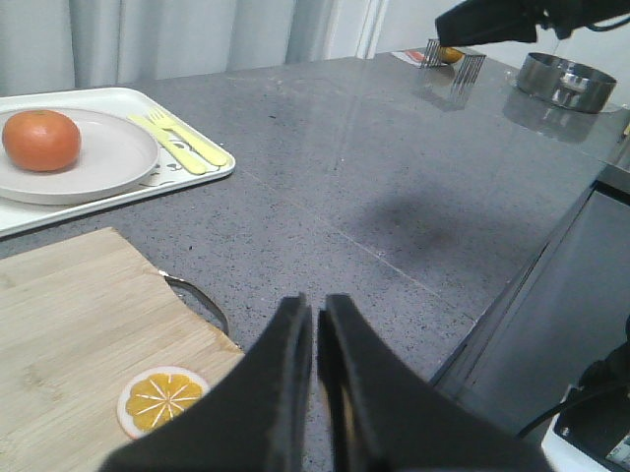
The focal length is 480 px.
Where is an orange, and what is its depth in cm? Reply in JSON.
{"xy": [40, 140], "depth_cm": 47.9}
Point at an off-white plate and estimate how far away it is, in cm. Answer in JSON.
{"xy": [113, 157], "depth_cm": 57.1}
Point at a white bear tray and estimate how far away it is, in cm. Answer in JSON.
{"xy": [186, 179], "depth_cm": 56.3}
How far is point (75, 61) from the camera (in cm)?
72.4
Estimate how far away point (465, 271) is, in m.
0.541
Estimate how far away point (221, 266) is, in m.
0.457
